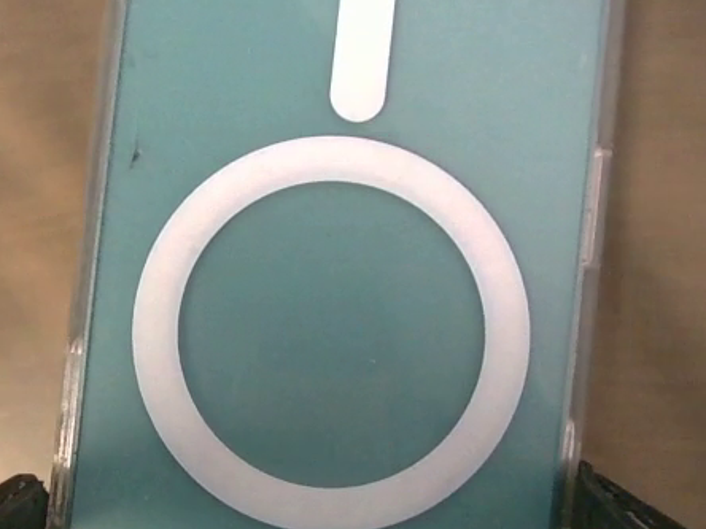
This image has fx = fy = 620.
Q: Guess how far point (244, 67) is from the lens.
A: about 3.6 inches
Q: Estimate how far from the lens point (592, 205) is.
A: about 4.0 inches
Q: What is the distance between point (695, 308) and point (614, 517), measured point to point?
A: about 1.6 inches
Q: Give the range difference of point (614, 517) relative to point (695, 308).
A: about -0.9 inches
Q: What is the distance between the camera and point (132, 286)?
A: about 3.3 inches
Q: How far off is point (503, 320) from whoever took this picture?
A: about 3.5 inches
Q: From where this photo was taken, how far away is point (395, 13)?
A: about 3.7 inches
